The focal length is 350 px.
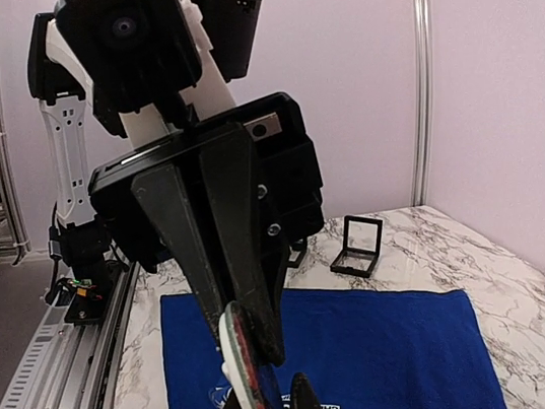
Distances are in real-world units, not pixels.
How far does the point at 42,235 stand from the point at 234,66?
2.456ft

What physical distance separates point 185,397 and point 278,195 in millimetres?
281

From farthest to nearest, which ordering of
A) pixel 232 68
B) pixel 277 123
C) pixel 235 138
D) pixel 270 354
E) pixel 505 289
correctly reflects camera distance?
pixel 505 289
pixel 232 68
pixel 277 123
pixel 235 138
pixel 270 354

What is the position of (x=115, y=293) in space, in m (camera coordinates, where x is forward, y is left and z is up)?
(0.530, 0.265, -0.150)

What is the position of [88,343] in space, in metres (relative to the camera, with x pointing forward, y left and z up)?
(0.421, 0.263, -0.199)

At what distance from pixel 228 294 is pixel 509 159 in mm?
686

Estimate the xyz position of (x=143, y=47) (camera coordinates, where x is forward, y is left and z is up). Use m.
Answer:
(0.094, 0.039, 0.048)

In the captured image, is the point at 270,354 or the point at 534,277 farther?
the point at 534,277

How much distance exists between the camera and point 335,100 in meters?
0.764

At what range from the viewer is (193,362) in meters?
0.371

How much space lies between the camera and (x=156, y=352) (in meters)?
0.392

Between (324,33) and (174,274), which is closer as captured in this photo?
(174,274)

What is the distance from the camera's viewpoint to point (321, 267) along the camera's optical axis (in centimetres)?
58.9

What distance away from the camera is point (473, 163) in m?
0.678

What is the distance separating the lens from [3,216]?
93.7cm

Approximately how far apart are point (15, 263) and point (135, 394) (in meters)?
0.553

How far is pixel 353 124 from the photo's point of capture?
0.792 m

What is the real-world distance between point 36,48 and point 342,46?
0.624 m

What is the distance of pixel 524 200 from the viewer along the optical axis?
21.47 inches

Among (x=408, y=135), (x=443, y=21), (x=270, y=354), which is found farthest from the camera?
(x=408, y=135)

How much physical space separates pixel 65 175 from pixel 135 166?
1.265ft

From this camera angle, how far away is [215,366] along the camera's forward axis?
1.190 ft

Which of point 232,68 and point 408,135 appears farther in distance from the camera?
point 408,135
